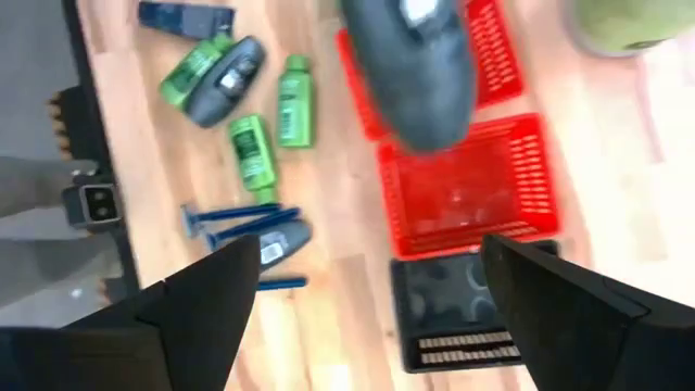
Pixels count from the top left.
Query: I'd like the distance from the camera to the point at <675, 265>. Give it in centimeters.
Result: 35.5 centimeters.
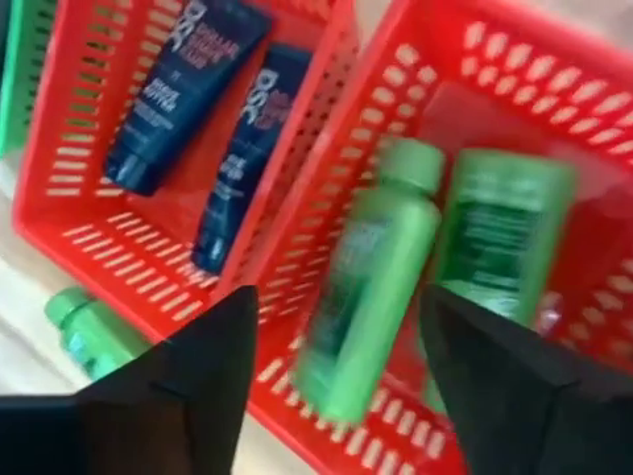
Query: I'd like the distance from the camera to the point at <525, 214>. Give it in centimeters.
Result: 14.2 centimeters.
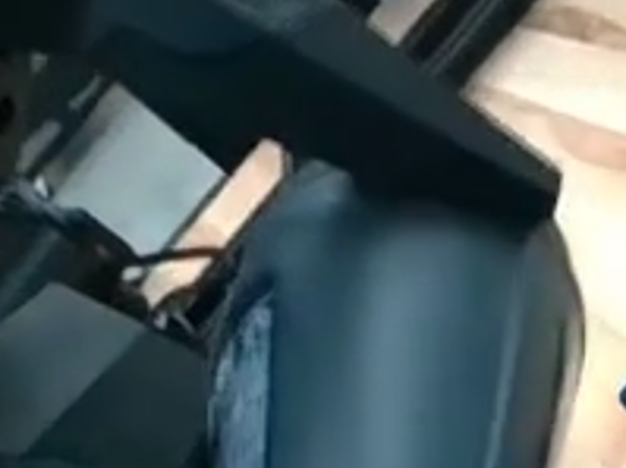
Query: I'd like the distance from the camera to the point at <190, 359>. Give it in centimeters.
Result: 15.3 centimeters.
